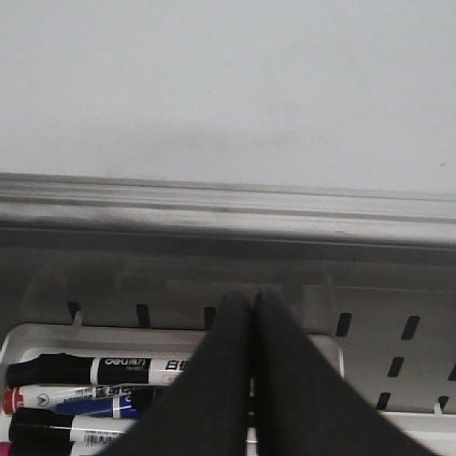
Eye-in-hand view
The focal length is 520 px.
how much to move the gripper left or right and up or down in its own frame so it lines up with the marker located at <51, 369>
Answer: 4.6 in to the left / 5.3 in down
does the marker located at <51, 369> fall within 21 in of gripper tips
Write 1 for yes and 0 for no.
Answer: 1
